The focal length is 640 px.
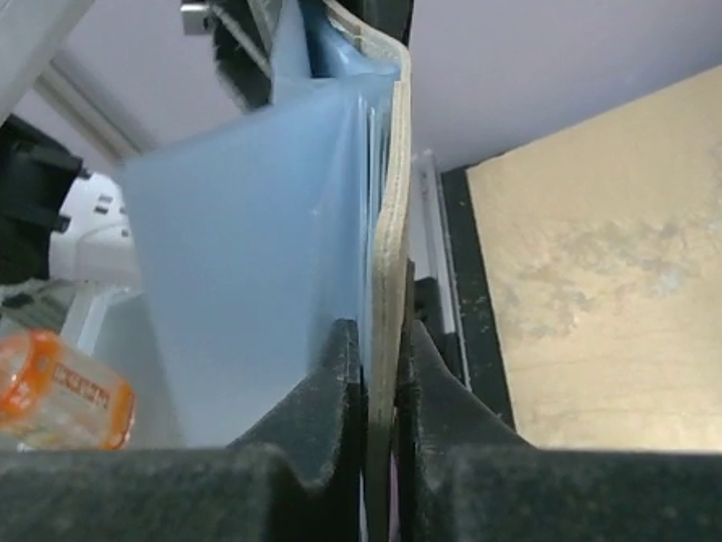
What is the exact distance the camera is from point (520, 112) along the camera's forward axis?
28.09 inches

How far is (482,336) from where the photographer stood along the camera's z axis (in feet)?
1.89

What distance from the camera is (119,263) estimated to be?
1.415ft

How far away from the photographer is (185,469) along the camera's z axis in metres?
0.04

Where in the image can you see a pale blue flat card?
(262,239)

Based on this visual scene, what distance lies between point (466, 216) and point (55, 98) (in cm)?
44.6

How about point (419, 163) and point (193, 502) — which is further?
point (419, 163)

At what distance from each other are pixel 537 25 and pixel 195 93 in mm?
370

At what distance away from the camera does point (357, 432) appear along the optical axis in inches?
3.27

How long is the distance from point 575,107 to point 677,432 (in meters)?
0.40

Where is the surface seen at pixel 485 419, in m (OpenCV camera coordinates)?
(0.017, 0.020, 0.087)

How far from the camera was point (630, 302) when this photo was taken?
0.52 m

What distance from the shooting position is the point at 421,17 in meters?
0.64

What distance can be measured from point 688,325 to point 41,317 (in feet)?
3.54

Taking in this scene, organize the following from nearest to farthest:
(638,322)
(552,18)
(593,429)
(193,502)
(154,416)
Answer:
(193,502), (593,429), (638,322), (552,18), (154,416)

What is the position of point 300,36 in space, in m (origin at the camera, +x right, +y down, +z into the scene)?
(-0.016, -0.061, 0.165)

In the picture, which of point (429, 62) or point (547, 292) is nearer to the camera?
point (547, 292)

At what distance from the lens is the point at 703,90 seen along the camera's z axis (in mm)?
616
